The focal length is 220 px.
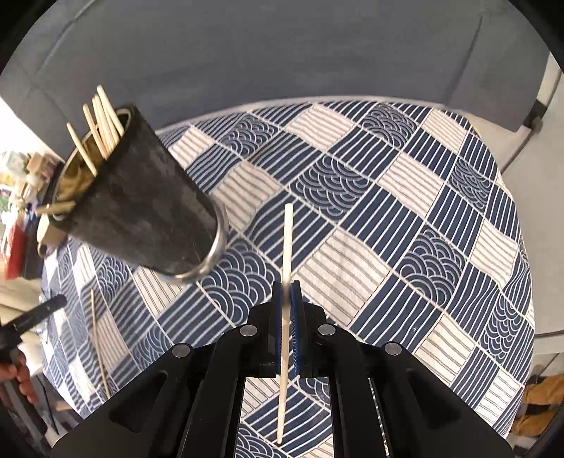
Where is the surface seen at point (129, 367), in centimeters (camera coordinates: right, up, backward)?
(-20.1, -17.6, -19.3)

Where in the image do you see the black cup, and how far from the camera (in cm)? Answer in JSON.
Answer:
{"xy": [141, 218], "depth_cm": 12.5}

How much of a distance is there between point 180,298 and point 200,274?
0.039 metres

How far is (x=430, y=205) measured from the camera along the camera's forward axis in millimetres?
211

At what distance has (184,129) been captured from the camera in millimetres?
327

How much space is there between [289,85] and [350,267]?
0.908ft

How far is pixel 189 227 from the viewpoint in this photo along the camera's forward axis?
17.5cm

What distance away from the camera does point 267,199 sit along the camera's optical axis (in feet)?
0.804

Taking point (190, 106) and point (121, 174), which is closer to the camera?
point (121, 174)

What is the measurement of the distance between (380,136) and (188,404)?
32.6 cm

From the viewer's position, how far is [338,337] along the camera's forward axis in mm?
72

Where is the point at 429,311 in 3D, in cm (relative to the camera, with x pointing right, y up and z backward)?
(15.0, -7.7, -17.1)

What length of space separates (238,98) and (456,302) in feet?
1.356

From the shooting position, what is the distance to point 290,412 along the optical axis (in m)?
0.159

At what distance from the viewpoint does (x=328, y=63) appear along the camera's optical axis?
23.3 centimetres

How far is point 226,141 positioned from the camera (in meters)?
0.292

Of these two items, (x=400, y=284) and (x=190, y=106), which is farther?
(x=190, y=106)

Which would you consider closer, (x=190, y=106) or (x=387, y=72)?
(x=387, y=72)
